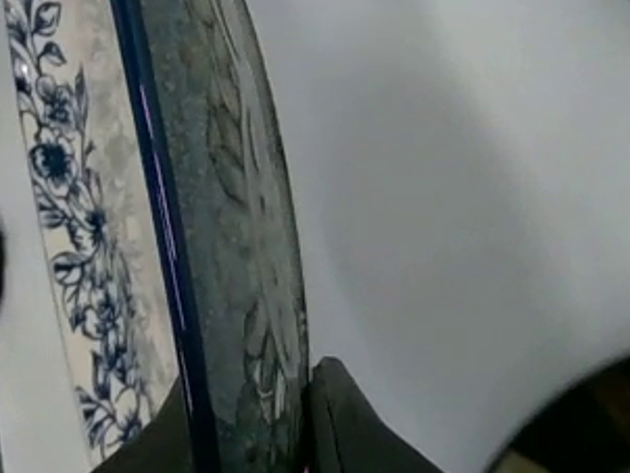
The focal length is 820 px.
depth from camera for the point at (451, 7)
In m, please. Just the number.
0.382

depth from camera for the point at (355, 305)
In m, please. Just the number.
0.360

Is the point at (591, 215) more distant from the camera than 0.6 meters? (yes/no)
No

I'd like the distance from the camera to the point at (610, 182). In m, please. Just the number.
0.320

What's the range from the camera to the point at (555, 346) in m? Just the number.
0.311

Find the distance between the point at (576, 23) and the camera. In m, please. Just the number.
0.347

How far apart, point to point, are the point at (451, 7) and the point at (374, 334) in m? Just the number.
0.155

